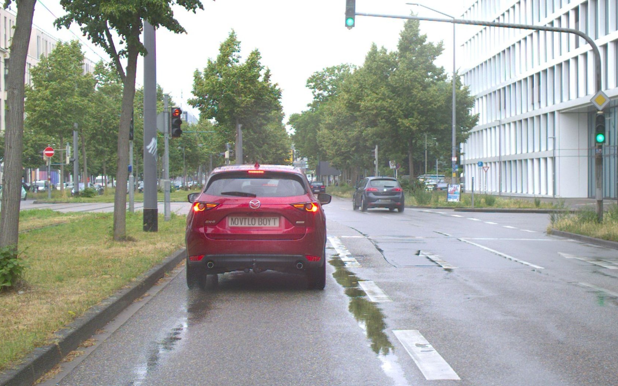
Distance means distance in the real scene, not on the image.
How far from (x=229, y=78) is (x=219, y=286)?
62.7m

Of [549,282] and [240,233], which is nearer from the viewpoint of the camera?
[240,233]

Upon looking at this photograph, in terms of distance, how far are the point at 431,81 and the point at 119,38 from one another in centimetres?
5461

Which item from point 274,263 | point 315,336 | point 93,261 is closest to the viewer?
point 315,336

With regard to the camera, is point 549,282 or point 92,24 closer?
point 549,282

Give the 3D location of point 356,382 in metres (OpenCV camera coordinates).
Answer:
(0.35, 1.38, 9.27)

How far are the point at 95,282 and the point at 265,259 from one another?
2141mm

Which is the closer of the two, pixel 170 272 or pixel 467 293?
pixel 467 293

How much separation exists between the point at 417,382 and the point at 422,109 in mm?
69078

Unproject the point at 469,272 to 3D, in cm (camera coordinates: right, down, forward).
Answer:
(255, 125, 2008)

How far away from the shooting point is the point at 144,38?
23.8 metres

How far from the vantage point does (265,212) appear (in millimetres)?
15829

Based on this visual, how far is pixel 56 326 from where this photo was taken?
1101 centimetres

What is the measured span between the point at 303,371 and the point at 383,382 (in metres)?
0.65

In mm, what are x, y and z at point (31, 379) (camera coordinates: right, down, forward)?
(-1911, 1272, 8699)

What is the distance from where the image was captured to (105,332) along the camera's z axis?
467 inches

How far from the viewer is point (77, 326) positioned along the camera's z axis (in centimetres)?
1140

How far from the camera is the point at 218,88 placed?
7859cm

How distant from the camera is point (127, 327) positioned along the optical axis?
12.5 m

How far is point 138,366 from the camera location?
10178mm

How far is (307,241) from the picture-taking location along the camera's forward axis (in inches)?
624

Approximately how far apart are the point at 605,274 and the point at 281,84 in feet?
196

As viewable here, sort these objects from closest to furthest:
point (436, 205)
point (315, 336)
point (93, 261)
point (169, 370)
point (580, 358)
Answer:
1. point (169, 370)
2. point (580, 358)
3. point (315, 336)
4. point (93, 261)
5. point (436, 205)
